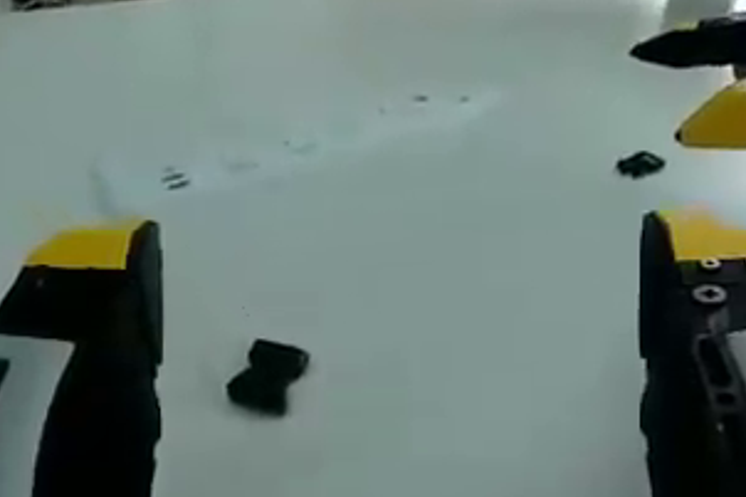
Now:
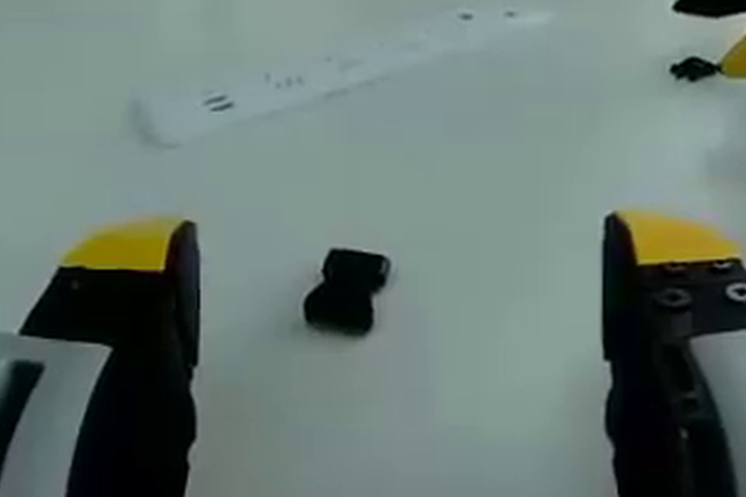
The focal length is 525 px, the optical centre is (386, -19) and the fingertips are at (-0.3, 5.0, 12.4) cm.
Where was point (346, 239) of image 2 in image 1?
[277, 327]
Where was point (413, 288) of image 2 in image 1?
[337, 376]
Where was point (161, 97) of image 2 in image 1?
[122, 169]
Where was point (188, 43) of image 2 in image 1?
[160, 102]
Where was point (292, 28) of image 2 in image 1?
[259, 100]
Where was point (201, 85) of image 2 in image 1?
[164, 154]
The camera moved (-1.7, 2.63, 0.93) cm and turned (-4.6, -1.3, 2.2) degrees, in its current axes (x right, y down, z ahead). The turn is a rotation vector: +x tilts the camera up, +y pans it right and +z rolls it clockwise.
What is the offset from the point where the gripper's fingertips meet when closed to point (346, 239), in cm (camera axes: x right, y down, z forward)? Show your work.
Same point in image 1: (277, 327)
Lens distortion: too large to triangulate
Depth ~ 16.0 cm
Right of the camera ~ -1.3 cm
Down from the camera ~ 8.6 cm
Offset = (right, down, depth) - fingertips = (-1.3, 8.6, 16.0) - (-0.3, 5.0, 12.4) = (-1.0, 3.6, 3.6) cm
Is that point where the fingertips would close? no
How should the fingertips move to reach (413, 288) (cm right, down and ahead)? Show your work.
Same point in image 1: (337, 376)
Lens distortion: too large to triangulate
Depth ~ 13.7 cm
Right of the camera ~ 0.8 cm
Down from the camera ~ 9.1 cm
Offset = (right, down, depth) - fingertips = (0.8, 9.1, 13.7) - (-0.3, 5.0, 12.4) = (1.1, 4.1, 1.3) cm
Is that point where the fingertips would close? no
